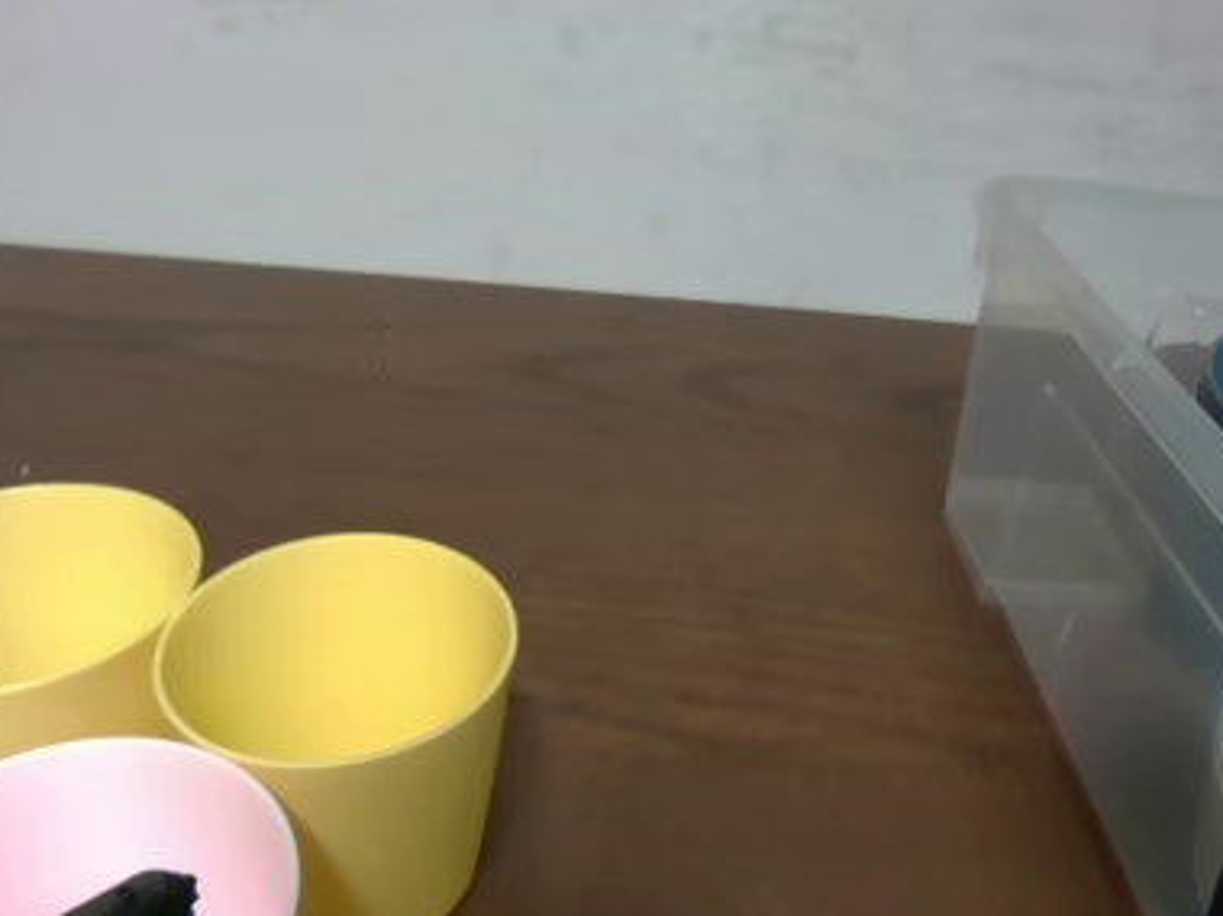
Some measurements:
distance camera the yellow cup near column 340, row 646
Give it in centimeters. Format: JSON
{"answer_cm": 27.4}

What's the span of the yellow cup near column 340, row 646 along its longest direction in centimeters? Format: JSON
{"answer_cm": 9.5}

Give your best guess for how wide the yellow cup near column 340, row 646 is. Give it in centimeters. Format: JSON
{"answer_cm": 6.4}

